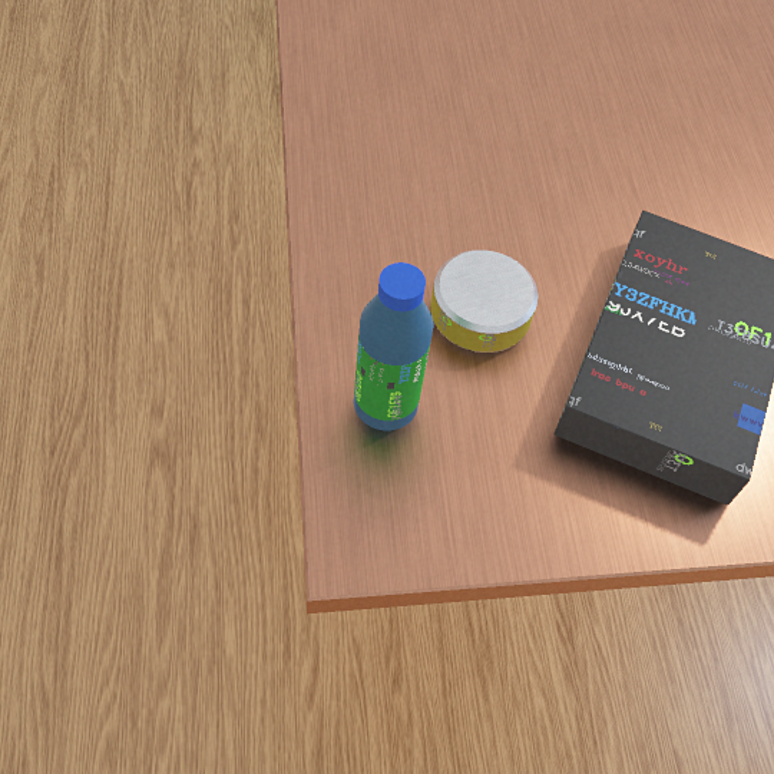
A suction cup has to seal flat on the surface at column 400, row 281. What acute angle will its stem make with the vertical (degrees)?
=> approx. 0°
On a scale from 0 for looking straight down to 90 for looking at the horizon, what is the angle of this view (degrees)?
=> approx. 32°
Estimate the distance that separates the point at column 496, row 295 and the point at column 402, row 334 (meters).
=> approx. 0.156 m
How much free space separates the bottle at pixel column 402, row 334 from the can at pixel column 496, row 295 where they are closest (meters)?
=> approx. 0.052 m
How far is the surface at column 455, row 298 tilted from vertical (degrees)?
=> approx. 90°
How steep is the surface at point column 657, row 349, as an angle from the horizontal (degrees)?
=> approx. 0°
